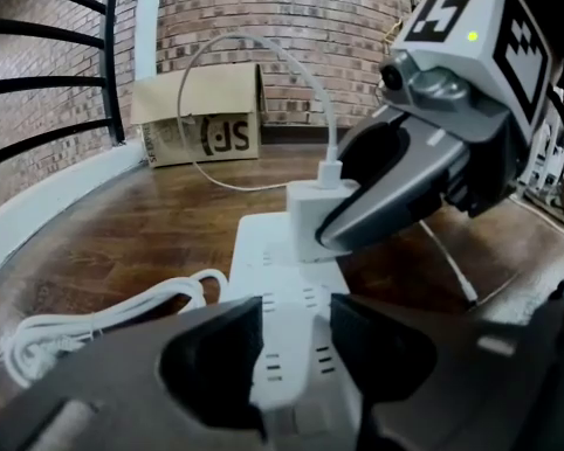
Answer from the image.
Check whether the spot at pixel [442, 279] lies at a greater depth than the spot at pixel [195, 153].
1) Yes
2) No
2) No
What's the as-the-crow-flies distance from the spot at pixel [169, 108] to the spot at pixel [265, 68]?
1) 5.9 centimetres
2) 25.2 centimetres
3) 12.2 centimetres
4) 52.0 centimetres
4) 52.0 centimetres
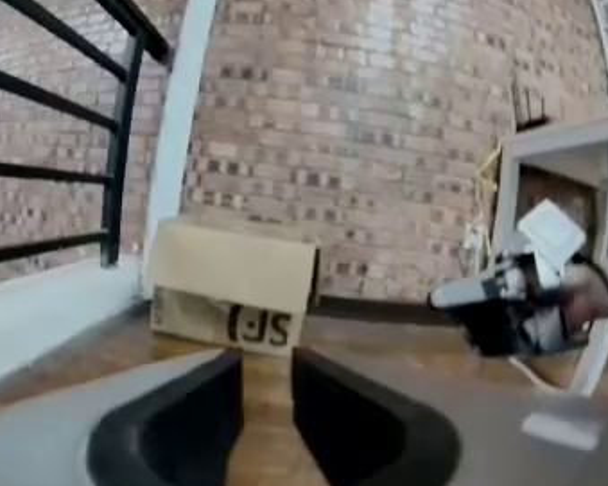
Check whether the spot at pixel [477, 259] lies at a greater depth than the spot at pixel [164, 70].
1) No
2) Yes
2) Yes
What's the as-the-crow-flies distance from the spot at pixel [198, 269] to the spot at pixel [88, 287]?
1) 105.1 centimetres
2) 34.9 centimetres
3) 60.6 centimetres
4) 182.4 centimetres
2) 34.9 centimetres
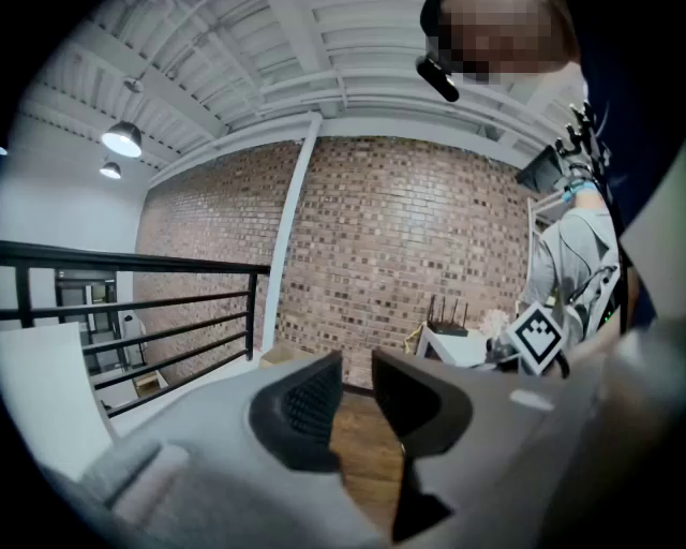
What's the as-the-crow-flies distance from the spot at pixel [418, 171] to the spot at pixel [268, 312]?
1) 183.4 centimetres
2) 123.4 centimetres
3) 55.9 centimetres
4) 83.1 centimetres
1) 183.4 centimetres
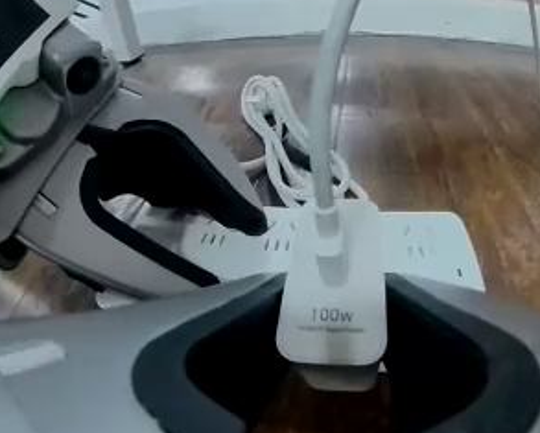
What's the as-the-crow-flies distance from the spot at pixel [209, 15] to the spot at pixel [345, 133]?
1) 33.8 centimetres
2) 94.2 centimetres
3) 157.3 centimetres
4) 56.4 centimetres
4) 56.4 centimetres
